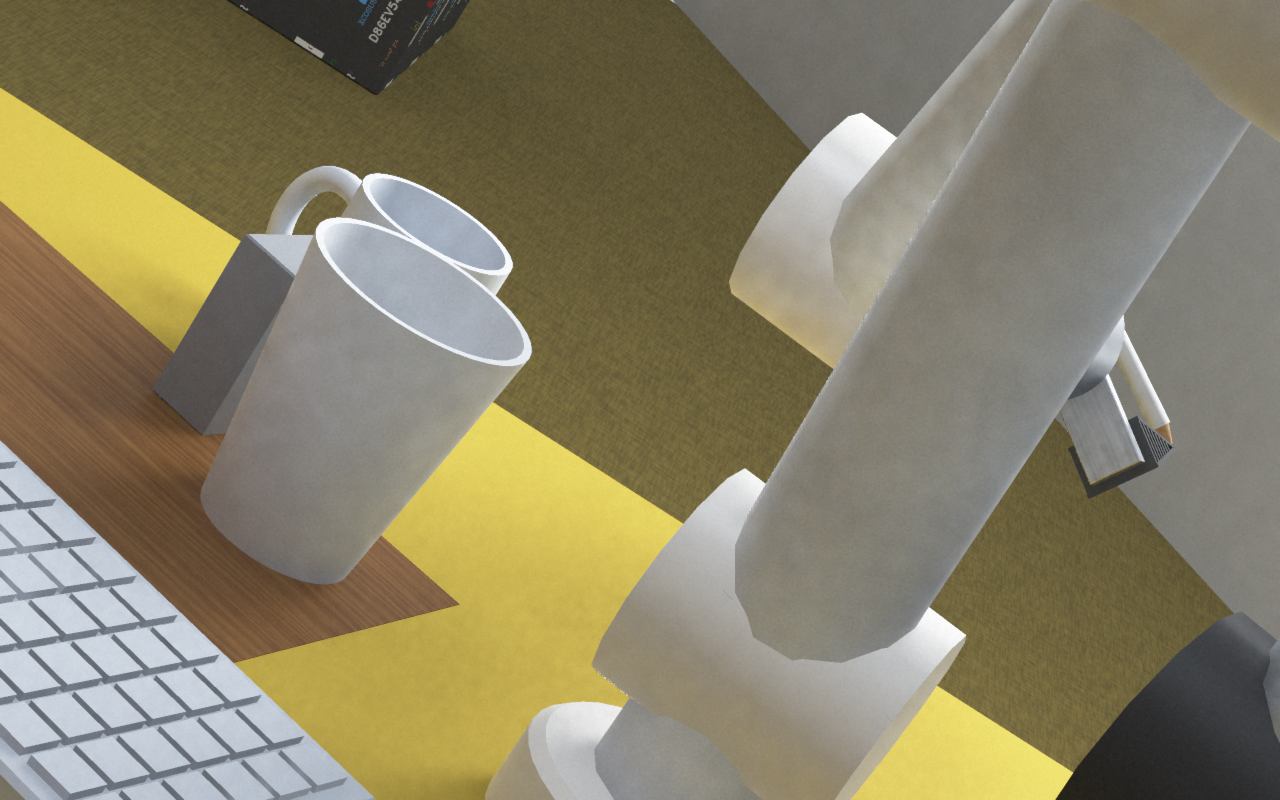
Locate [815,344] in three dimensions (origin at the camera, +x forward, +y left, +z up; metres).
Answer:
(1.087, -0.062, 0.020)

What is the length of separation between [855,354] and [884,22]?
420.6 centimetres

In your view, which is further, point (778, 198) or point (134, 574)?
point (778, 198)

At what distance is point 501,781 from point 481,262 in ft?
0.920

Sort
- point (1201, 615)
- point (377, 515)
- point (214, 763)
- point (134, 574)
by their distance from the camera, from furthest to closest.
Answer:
point (1201, 615) → point (377, 515) → point (134, 574) → point (214, 763)

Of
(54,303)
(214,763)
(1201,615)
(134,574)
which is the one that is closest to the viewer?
(214,763)

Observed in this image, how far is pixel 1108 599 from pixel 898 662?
10.043ft

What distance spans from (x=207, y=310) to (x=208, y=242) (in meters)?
0.171

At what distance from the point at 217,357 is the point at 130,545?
0.377ft

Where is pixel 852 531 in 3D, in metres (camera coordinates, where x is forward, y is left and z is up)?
(0.887, -0.061, -0.038)

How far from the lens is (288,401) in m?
1.019

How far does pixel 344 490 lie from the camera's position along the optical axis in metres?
1.025

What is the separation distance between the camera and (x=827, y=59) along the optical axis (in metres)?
5.110

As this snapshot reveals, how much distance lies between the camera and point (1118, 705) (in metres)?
3.608

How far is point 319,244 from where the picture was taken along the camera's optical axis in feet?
3.331

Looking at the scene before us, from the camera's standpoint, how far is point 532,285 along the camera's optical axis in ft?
12.171

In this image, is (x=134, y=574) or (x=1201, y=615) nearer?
(x=134, y=574)

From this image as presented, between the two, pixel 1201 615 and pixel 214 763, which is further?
pixel 1201 615

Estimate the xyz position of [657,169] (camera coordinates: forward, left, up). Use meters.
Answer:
(4.463, -0.025, 0.334)

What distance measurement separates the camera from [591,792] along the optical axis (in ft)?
3.118

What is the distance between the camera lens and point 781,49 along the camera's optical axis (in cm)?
520.6

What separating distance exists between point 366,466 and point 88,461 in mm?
95

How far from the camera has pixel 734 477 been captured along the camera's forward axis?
0.951 m
